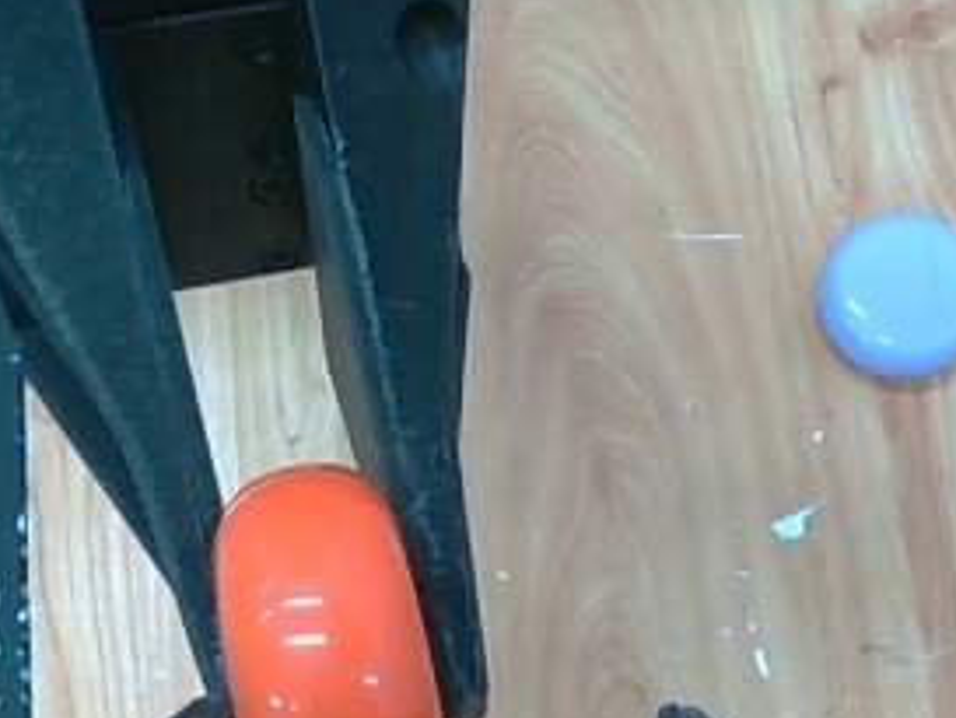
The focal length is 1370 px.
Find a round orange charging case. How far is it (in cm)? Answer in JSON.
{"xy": [327, 656], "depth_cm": 13.6}
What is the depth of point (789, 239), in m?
0.42
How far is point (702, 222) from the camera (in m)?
0.42
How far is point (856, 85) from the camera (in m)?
0.43
